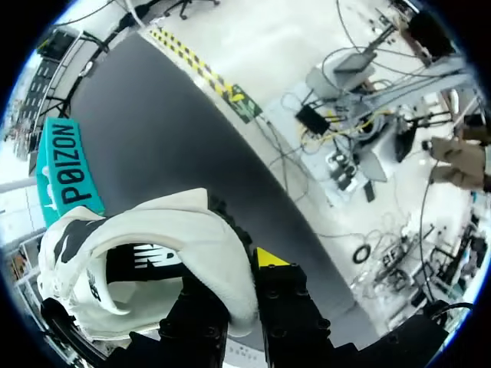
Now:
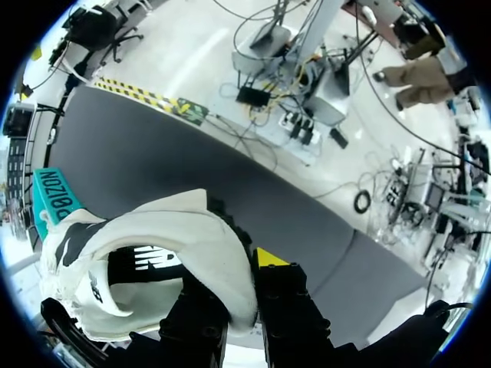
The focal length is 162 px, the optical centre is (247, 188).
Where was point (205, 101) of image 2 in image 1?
[262, 101]
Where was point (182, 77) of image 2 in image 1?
[246, 64]
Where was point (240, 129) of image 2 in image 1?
[286, 146]
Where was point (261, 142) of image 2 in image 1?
[301, 169]
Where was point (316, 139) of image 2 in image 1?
[352, 187]
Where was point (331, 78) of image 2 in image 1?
[391, 138]
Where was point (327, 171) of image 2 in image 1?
[346, 217]
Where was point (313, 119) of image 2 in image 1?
[357, 167]
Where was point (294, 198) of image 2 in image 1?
[330, 276]
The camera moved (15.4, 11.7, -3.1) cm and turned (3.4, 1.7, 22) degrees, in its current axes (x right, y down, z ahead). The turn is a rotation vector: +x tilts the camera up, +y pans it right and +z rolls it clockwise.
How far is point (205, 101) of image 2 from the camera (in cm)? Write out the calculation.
Match in image 1: (262, 101)
Lens distortion: too large to triangulate
Depth ≈ 102.4 cm
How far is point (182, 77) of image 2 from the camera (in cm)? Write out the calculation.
Match in image 1: (246, 64)
Lens distortion: too large to triangulate
Depth ≈ 100.2 cm
